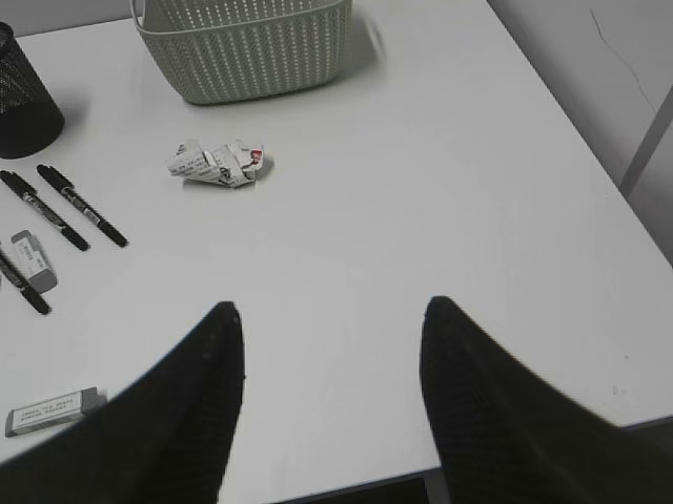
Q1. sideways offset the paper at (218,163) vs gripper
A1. left by 0.091 meters

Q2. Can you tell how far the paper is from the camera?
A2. 0.433 meters

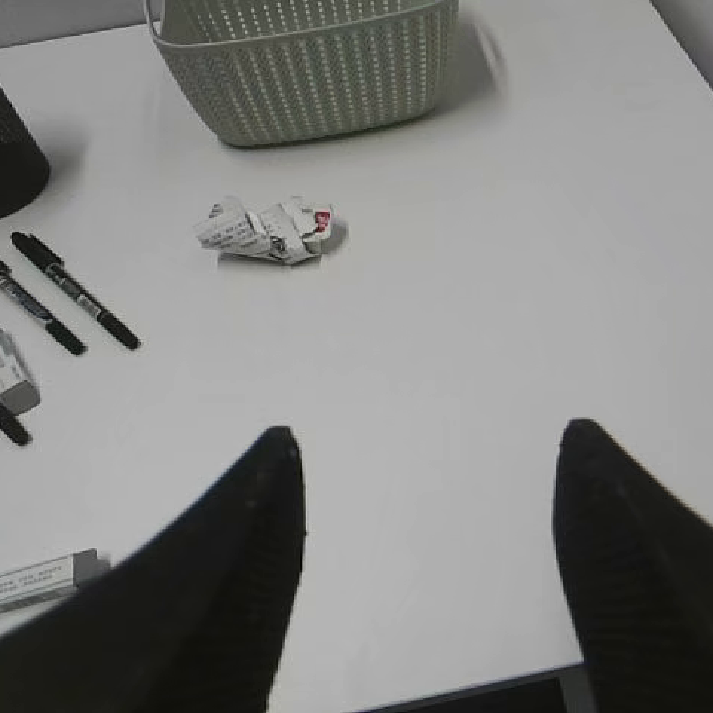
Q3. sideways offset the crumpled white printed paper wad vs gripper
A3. left by 0.090 meters

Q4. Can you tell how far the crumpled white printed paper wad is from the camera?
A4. 0.432 meters

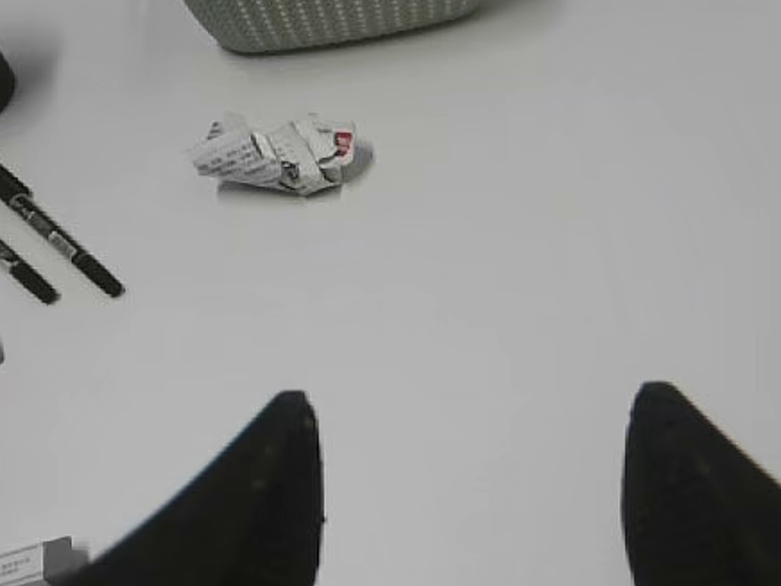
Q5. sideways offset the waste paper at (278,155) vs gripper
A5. left by 0.091 meters

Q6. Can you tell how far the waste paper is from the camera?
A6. 0.435 meters

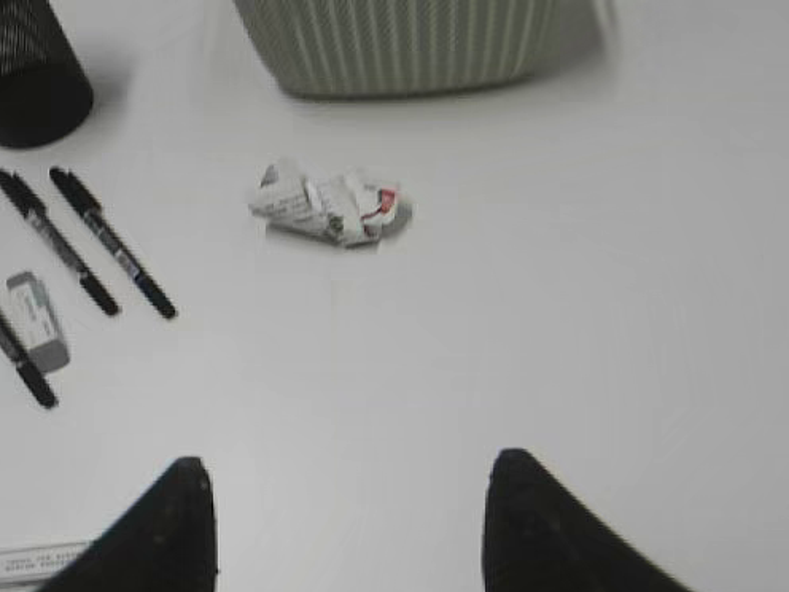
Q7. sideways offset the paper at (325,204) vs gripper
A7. left by 0.008 meters

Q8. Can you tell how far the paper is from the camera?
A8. 0.410 meters

